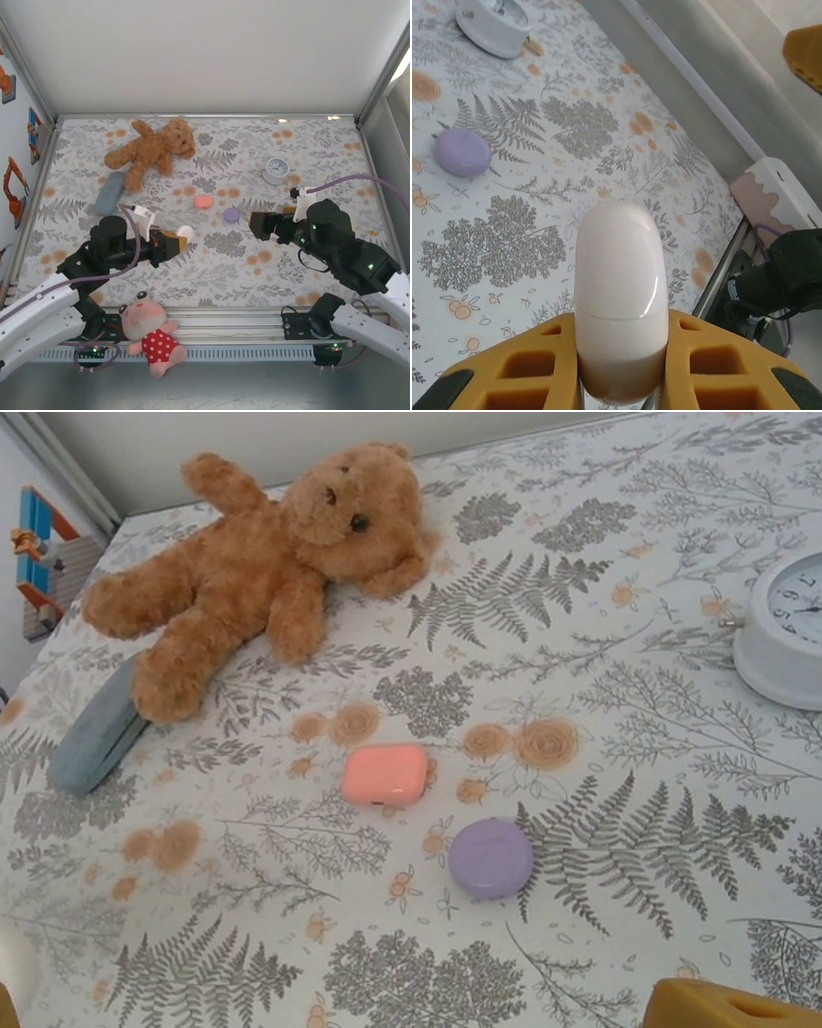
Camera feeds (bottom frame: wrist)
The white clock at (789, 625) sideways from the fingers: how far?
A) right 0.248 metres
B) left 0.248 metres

A) right 0.248 metres

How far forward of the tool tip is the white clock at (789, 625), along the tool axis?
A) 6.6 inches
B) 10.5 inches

B) 10.5 inches

